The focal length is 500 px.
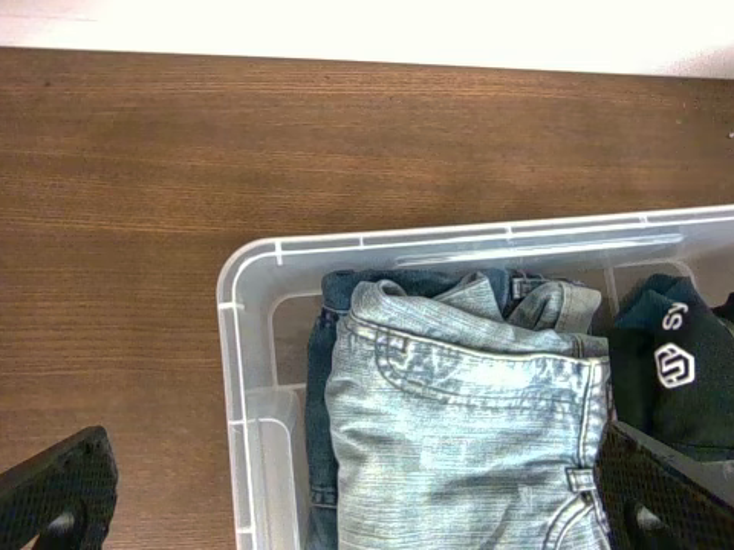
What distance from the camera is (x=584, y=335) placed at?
309 mm

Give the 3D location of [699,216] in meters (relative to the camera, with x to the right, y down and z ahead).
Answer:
(0.188, -0.033, 0.282)

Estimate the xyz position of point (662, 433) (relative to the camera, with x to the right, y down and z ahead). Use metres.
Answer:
(0.160, 0.086, 0.268)

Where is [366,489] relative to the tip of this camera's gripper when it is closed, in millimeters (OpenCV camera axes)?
(2, 81, 170)

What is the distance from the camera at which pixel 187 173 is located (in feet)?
1.264

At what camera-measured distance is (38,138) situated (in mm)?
374

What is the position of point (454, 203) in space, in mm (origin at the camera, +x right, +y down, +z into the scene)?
(72, -58, 410)

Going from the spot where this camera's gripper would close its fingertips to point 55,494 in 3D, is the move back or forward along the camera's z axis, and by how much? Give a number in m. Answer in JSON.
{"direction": "back", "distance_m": 0.019}

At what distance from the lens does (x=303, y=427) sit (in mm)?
343

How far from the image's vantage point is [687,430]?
0.267 meters

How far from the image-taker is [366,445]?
0.269m

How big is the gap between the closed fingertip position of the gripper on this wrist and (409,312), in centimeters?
17.0

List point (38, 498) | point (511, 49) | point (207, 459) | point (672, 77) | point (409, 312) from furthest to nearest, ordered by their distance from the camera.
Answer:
point (672, 77) → point (511, 49) → point (207, 459) → point (409, 312) → point (38, 498)

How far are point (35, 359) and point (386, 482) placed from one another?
26.8 centimetres

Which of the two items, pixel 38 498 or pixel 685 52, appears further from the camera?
pixel 685 52

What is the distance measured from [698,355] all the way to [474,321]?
0.398ft

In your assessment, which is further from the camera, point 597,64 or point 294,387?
point 597,64

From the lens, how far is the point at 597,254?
0.343 m

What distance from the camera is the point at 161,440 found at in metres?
0.355

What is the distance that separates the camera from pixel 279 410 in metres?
0.294

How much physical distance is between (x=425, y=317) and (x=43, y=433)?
28.8cm

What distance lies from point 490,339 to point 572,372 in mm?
54

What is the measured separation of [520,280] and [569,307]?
0.035m

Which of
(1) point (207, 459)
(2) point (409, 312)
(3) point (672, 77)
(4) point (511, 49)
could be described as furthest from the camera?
(3) point (672, 77)

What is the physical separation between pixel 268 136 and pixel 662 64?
35.1cm

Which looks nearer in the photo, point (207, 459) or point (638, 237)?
point (638, 237)

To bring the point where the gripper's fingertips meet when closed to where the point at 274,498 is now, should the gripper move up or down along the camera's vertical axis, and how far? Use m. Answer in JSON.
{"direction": "down", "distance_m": 0.091}
